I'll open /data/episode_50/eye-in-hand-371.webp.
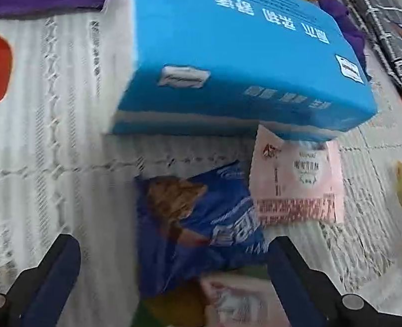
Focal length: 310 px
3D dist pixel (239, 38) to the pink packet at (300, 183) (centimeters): 8.4
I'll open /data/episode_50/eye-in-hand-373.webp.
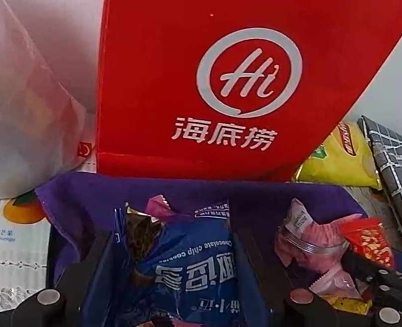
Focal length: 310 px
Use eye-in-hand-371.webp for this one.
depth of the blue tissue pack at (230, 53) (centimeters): 11.6
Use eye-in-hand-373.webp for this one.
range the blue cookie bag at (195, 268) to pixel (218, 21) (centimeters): 15.1
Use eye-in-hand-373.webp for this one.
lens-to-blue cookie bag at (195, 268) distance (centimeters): 10.9
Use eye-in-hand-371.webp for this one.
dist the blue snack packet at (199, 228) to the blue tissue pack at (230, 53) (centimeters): 7.2
